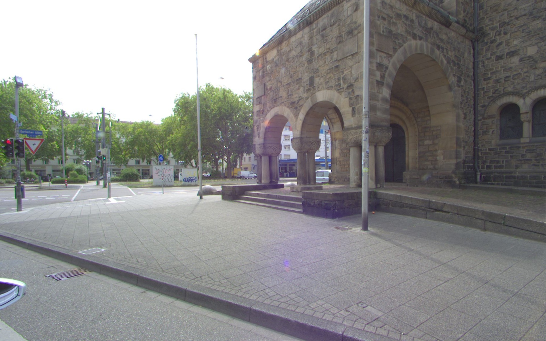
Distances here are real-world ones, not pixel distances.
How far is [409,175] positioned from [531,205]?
5204mm

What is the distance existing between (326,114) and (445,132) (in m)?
5.09

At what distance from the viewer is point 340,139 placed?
16.4 meters

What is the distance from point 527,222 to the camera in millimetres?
4993

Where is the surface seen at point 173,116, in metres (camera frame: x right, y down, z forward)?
(-28.39, -16.09, 79.24)

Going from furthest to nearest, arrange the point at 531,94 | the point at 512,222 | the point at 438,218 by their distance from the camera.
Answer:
the point at 531,94
the point at 438,218
the point at 512,222

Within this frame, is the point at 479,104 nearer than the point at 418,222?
No

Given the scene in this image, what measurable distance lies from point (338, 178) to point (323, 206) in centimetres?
937

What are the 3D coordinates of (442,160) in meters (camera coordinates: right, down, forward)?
(7.09, -0.62, 11.67)

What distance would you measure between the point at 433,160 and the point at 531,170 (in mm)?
3283

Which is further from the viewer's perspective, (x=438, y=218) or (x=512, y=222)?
(x=438, y=218)

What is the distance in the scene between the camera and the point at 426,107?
479 inches

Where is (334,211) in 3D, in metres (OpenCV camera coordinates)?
(1.59, 0.91, 7.29)

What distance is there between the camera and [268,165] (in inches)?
531

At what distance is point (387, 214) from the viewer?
7.81m

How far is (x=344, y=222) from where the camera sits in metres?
6.88

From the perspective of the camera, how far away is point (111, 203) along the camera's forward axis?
1405 cm

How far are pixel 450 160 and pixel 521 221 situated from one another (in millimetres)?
7039

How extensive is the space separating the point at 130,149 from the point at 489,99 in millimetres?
84571

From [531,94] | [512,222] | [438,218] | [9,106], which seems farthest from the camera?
[9,106]

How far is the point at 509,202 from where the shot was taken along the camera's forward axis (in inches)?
315

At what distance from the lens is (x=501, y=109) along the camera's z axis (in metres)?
11.6
